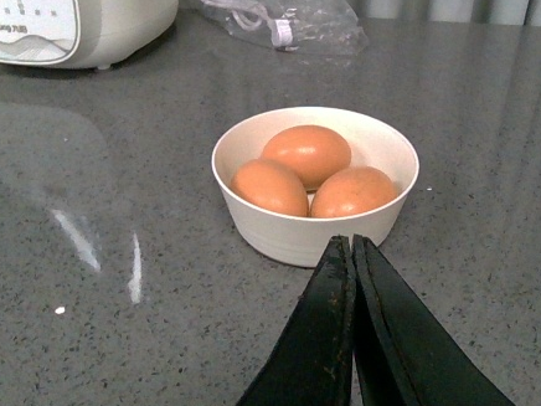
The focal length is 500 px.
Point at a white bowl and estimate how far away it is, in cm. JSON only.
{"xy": [293, 240], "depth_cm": 24.8}
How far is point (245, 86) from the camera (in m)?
0.477
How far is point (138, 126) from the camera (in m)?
0.405
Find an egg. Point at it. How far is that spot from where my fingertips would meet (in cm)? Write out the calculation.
Where the fingertips would meet: pixel (337, 251), depth ≈ 10.0 cm
Egg: pixel (354, 190), depth ≈ 25.8 cm
Ahead = object depth - fingertip depth = 25.8 - 10.0 = 15.8 cm
Right of the fingertips ≈ 2.1 cm
Down from the fingertips ≈ 0.4 cm
Distance = √(ahead² + right² + down²) = √(15.8² + 2.1² + 0.4²) = 15.9 cm
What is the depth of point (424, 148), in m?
0.383
